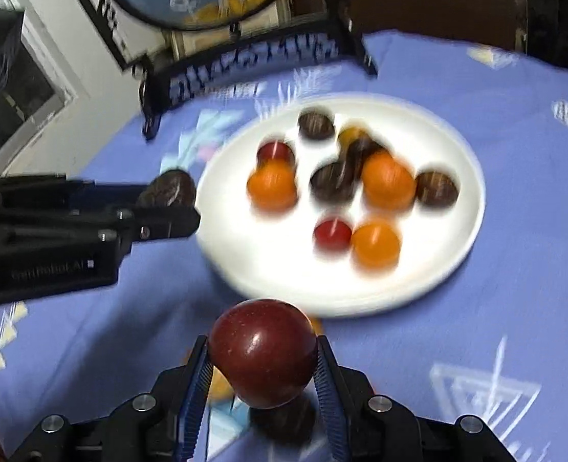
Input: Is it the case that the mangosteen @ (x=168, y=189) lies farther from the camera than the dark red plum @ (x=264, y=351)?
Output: Yes
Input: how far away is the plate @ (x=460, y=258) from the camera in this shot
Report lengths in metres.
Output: The distance between the lens and the plate @ (x=460, y=258) is 0.184m.
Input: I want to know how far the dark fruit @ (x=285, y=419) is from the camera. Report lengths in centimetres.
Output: Relative to the camera, the dark fruit @ (x=285, y=419) sits at a depth of 16.4cm.
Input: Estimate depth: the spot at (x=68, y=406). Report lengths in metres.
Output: The depth of the spot at (x=68, y=406) is 0.212m.
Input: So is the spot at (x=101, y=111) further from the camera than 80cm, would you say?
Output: Yes
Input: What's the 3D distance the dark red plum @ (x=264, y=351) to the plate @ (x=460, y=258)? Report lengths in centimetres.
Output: Going straight from the dark red plum @ (x=264, y=351) to the plate @ (x=460, y=258) covers 15.4cm.
